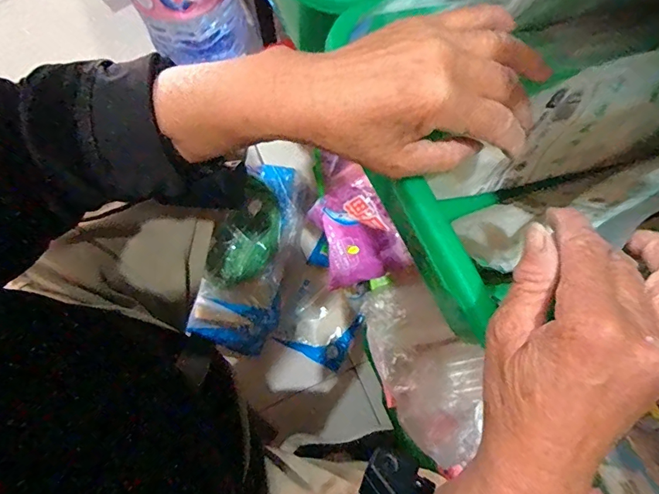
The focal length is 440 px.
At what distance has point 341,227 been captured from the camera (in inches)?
20.94

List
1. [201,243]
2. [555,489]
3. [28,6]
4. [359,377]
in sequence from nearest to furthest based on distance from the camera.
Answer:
[555,489] < [201,243] < [359,377] < [28,6]

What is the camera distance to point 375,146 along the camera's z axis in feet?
0.805

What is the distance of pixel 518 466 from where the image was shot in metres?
0.206

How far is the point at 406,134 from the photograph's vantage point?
0.782 feet

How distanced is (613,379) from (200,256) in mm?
461

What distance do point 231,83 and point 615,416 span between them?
0.836ft

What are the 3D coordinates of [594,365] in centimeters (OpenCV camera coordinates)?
(11.4, 5.1, 18.8)

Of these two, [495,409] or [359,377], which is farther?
[359,377]

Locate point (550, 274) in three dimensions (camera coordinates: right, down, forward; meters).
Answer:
(0.108, 0.014, 0.215)

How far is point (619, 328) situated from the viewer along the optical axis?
185 millimetres

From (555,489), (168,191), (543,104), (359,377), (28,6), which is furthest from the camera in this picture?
(28,6)

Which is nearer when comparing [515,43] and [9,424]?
[515,43]

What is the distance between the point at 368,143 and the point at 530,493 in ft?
0.632

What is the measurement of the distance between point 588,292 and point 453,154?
0.350 ft

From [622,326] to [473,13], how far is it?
18.6cm

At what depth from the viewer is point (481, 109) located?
0.754ft

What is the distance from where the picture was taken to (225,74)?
0.250 meters

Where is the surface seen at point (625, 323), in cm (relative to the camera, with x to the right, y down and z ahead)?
(12.7, 3.3, 18.8)

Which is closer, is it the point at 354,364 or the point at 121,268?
the point at 121,268

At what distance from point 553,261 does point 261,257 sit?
0.670 meters

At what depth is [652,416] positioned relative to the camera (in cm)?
35.3

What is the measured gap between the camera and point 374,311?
501 mm
